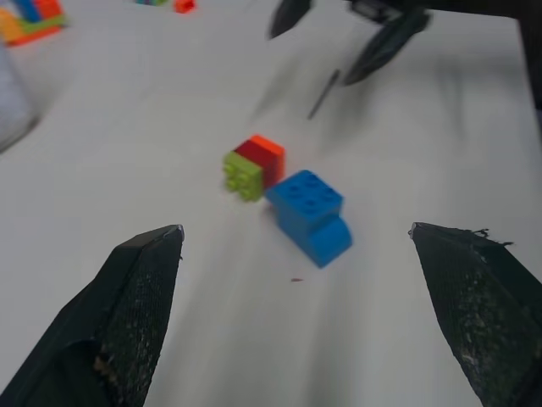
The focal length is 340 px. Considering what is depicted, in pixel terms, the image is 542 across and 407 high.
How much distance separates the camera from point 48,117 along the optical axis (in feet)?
1.118

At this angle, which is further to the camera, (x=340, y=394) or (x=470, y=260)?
(x=340, y=394)

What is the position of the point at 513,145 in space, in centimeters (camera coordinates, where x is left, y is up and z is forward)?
(-21.6, 5.3, 29.3)

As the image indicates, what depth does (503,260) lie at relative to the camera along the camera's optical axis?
7.0 cm

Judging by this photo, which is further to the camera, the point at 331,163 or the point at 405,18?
the point at 331,163

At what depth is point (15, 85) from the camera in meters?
0.301

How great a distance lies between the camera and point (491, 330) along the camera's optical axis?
0.067 m

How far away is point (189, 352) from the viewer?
0.606ft

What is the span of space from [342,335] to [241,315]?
0.059 m

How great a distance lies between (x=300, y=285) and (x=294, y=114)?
0.178 meters

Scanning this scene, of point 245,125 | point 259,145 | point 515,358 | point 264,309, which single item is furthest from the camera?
point 245,125

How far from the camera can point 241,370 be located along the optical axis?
0.584 ft

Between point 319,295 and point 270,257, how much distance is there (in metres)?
0.041

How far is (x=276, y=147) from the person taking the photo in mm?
250

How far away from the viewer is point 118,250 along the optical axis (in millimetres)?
76

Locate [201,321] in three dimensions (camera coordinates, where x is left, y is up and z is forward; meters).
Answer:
(0.041, -0.069, 0.196)

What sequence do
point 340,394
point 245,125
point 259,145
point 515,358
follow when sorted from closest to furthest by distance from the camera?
point 515,358 < point 340,394 < point 259,145 < point 245,125

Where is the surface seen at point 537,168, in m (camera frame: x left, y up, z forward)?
(-0.222, 0.030, 0.274)

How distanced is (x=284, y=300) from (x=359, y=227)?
0.077 m

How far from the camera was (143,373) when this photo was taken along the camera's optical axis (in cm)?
7.1

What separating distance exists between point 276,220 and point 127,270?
177 millimetres

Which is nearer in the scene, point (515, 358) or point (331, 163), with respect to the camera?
point (515, 358)

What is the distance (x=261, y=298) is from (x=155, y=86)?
280 mm
